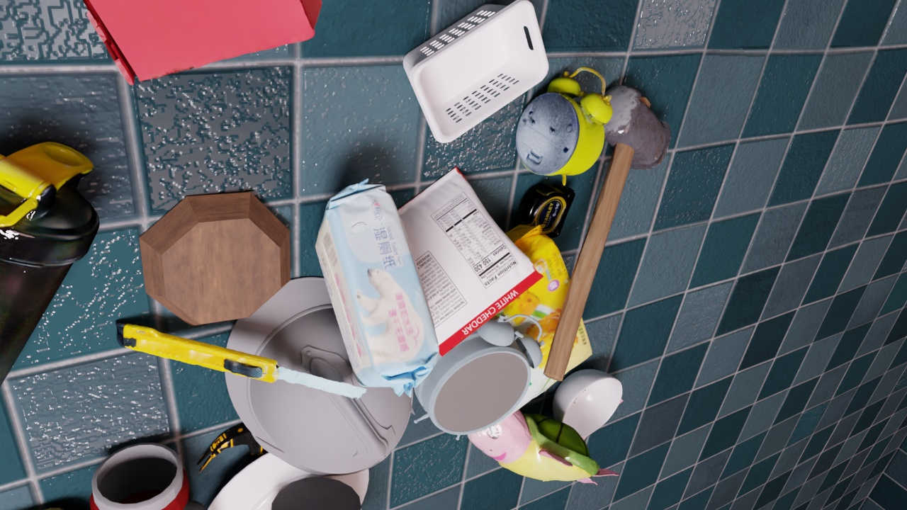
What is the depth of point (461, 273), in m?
0.632
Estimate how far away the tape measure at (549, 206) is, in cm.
74.1
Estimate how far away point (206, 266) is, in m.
0.553
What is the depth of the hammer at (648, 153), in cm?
71.0
